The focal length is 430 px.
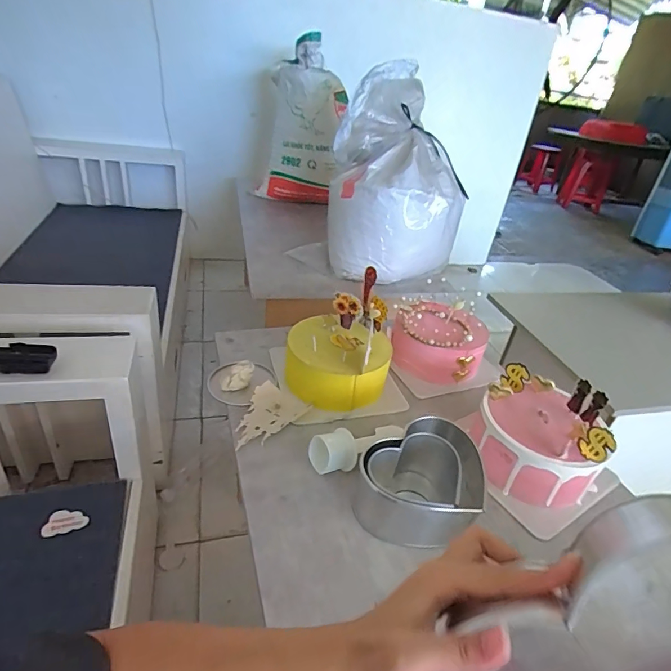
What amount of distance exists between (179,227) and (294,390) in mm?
1370

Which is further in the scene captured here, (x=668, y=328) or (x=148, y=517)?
(x=668, y=328)

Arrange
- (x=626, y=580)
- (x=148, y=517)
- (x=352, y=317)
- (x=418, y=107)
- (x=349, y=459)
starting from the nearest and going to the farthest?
(x=626, y=580)
(x=349, y=459)
(x=352, y=317)
(x=148, y=517)
(x=418, y=107)

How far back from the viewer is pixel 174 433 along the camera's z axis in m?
1.242

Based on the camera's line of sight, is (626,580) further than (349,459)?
No

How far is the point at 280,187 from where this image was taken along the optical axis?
1588 millimetres

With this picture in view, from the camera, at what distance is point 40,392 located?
2.058ft

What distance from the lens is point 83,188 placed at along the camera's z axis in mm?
1823

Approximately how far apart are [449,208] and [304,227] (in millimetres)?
574

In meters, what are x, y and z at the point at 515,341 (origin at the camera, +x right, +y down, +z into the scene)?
(0.543, 0.019, 1.291)

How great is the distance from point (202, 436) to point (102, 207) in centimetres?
116.6

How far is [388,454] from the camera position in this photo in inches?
21.64

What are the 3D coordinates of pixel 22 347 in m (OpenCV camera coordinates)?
(-0.463, 0.018, 0.633)

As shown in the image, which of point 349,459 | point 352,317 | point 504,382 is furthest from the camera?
point 352,317

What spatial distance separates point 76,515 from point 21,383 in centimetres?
24.2

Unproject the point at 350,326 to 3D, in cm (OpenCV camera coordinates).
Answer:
(2.7, -1.5, 75.7)

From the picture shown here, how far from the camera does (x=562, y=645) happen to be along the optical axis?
26.7 centimetres

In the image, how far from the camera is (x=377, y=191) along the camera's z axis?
104.7 cm

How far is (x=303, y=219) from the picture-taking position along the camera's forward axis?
1.547 m

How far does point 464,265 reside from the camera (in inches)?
102.24

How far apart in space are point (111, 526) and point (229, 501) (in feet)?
1.314

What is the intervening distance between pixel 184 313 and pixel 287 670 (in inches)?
63.13

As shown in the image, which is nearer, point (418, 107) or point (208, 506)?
point (208, 506)
